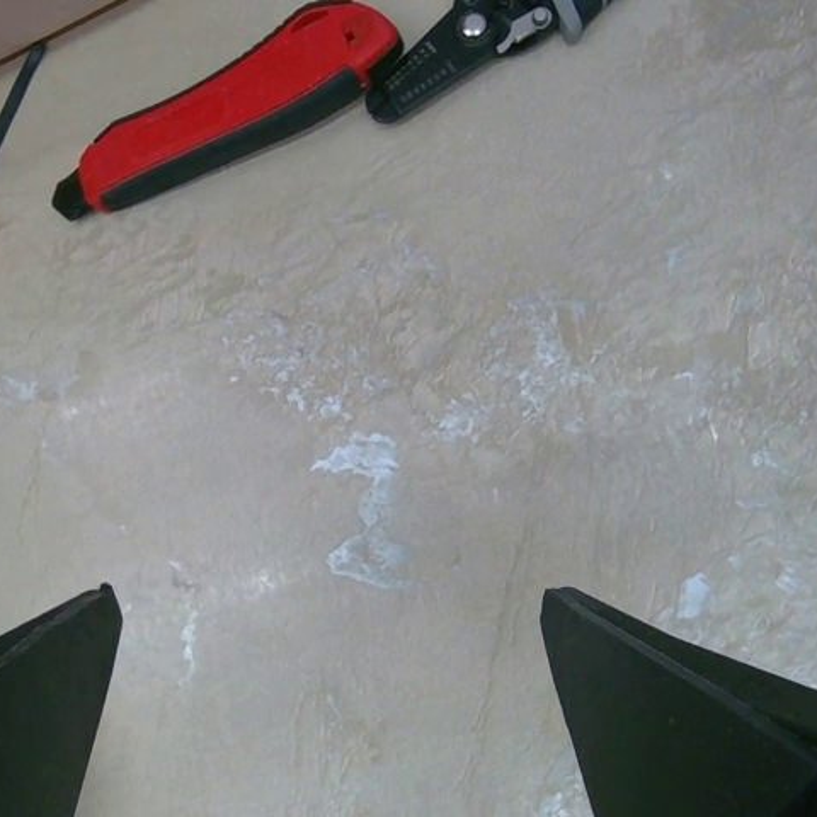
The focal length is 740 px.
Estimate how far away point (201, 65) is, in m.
0.315
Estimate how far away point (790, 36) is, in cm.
25.8
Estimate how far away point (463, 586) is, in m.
0.271
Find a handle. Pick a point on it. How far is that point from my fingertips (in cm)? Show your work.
Where the fingertips would meet: at (329, 600), depth ≈ 14.6 cm
Handle: at (281, 89), depth ≈ 28.5 cm
Forward = object depth − fingertip depth = 28.5 − 14.6 = 13.9 cm
Right of the fingertips ≈ -2.1 cm
Down from the fingertips ≈ -16.3 cm
Total distance = √(forward² + right² + down²) = √(13.9² + (-2.1)² + (-16.3)²) = 21.5 cm
